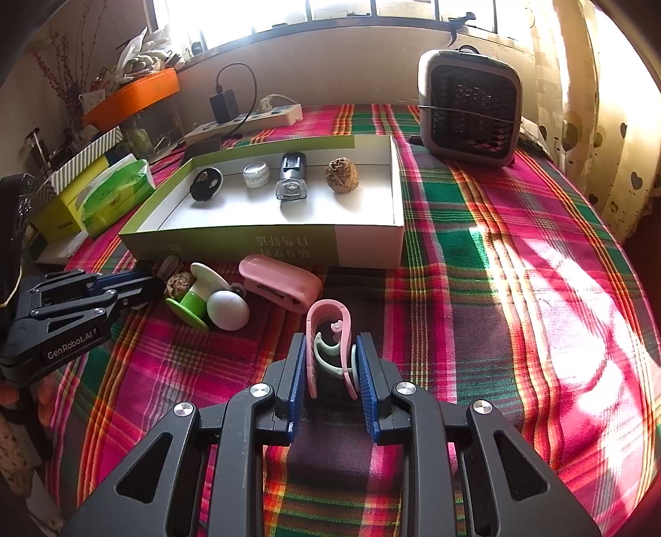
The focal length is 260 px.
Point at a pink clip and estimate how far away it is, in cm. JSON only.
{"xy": [324, 310], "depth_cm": 12.9}
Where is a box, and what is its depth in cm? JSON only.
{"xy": [356, 228], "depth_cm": 13.5}
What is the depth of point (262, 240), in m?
0.15
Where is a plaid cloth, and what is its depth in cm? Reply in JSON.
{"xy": [515, 302], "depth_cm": 12.9}
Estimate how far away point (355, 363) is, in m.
0.11
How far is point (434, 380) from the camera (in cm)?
11.1
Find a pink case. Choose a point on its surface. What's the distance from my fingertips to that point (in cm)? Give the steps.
Where the fingertips would meet: at (330, 347), depth: about 12.9 cm
Pink case: at (292, 288), depth: about 13.3 cm
Ahead = object depth - fingertip depth = 13.3 - 12.9 = 0.4 cm
Right of the fingertips: about -2.0 cm
Down from the fingertips: about -3.1 cm
Total distance = sqrt(ahead^2 + right^2 + down^2) = sqrt(0.4^2 + (-2.0)^2 + (-3.1)^2) = 3.7 cm
